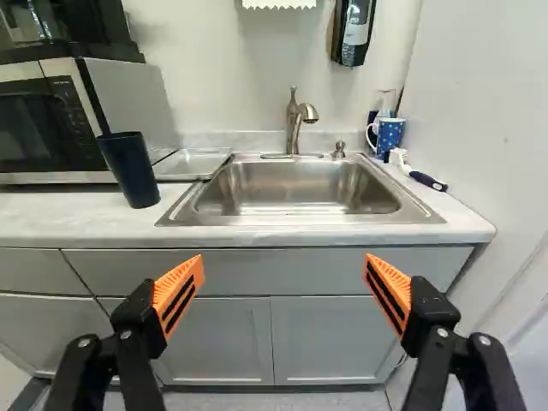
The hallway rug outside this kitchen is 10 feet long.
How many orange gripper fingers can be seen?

Two orange fingers

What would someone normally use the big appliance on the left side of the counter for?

It is normally used for heating or cooking food quickly.

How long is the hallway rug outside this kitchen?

The hallway rug is 10 feet long.

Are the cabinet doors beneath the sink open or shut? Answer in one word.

Shut

How far off is the microwave at (52, 128) from whoever took this picture in mm? Roughly is fine.

About 496 mm.

